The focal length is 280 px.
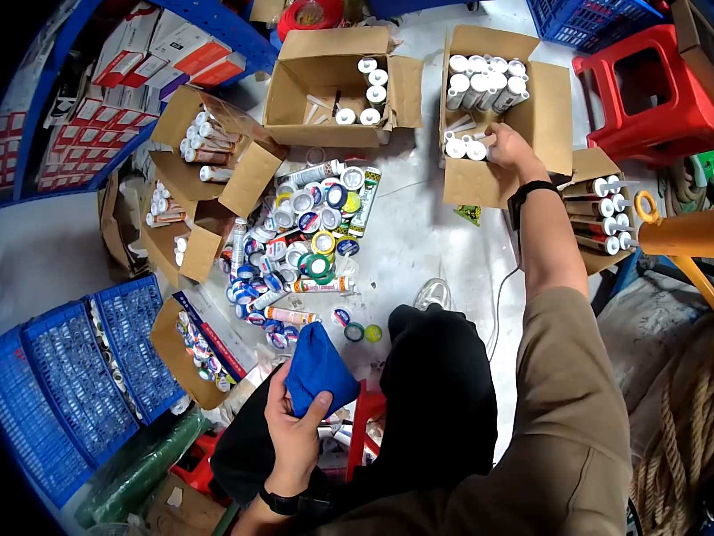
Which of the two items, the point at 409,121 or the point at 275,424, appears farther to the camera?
the point at 409,121

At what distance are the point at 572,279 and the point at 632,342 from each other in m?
0.502

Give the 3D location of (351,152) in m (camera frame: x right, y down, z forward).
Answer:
(-0.024, -0.339, 0.763)

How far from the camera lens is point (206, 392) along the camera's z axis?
1.036m

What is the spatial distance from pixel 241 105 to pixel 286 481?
1080 mm

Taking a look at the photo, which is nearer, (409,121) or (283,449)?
(283,449)

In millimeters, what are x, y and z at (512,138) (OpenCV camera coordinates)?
(287, -249, 419)

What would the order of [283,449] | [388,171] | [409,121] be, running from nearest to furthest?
[283,449], [409,121], [388,171]

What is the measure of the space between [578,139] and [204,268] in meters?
1.303

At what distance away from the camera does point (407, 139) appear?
745 mm

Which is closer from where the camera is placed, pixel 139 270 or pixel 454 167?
pixel 454 167

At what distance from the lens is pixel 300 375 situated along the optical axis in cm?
30.6

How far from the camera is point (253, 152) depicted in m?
0.623

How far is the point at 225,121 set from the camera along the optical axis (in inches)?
22.06

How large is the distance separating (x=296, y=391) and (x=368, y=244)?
600mm

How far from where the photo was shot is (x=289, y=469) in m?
0.266

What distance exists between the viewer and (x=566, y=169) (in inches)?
17.91

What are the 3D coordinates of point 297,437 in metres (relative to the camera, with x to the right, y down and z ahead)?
(-0.076, 0.199, 0.277)

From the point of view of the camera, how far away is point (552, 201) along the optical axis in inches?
12.23

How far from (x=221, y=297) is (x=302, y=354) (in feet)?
2.927

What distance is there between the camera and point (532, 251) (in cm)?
31.2

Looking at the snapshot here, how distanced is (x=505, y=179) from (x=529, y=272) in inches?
11.66

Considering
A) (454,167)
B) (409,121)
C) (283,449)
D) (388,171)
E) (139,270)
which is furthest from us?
(139,270)
